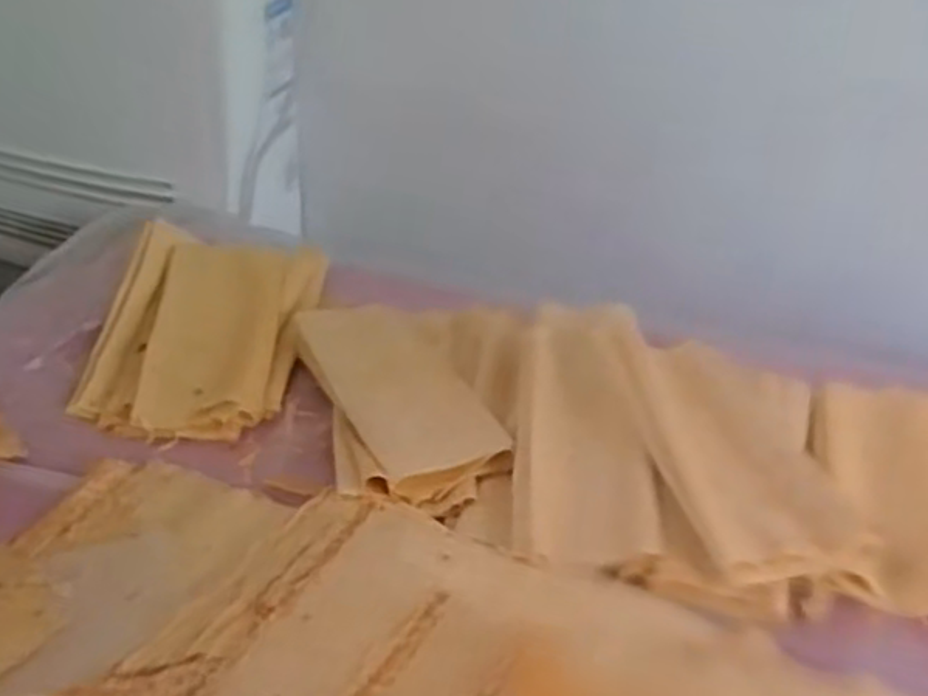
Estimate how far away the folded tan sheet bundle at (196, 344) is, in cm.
92.4
